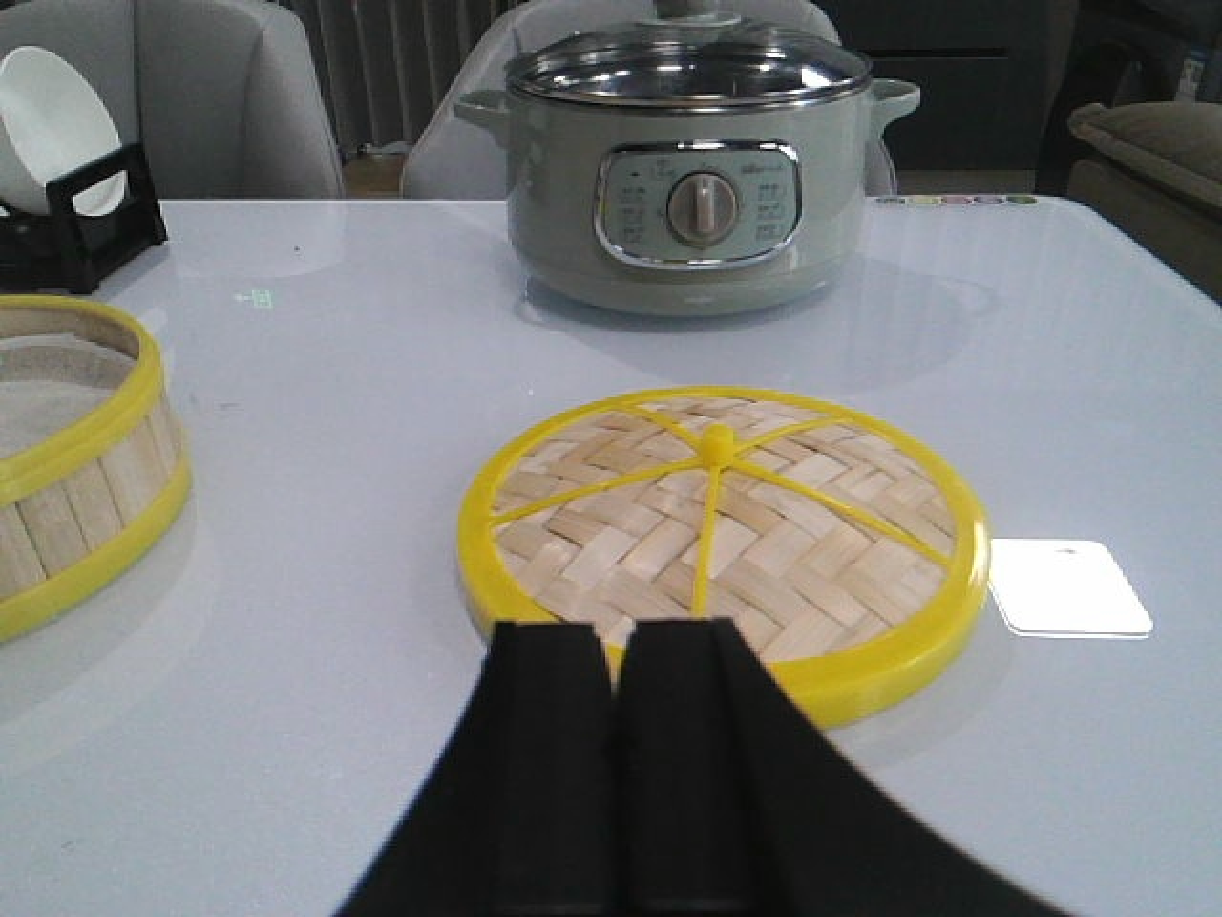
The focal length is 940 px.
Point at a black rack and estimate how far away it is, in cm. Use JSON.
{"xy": [62, 249], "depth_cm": 66.1}
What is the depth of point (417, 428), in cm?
50.4
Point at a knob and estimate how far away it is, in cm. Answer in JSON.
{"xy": [701, 209], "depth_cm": 54.0}
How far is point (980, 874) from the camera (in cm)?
6.7
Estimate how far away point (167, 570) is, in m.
0.403
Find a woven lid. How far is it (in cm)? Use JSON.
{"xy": [791, 516], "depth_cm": 36.6}
